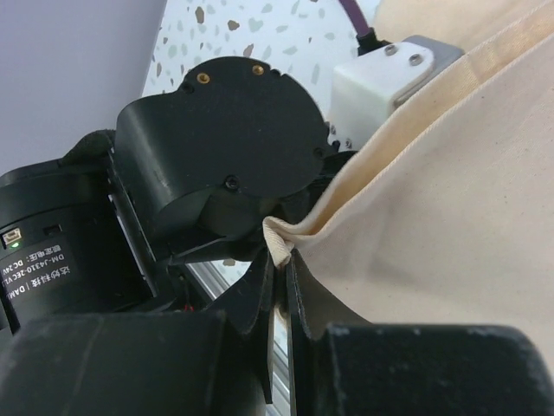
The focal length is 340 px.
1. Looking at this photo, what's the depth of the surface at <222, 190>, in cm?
Approximately 10.5 cm.
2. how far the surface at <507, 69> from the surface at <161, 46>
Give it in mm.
Looks like 452 mm.
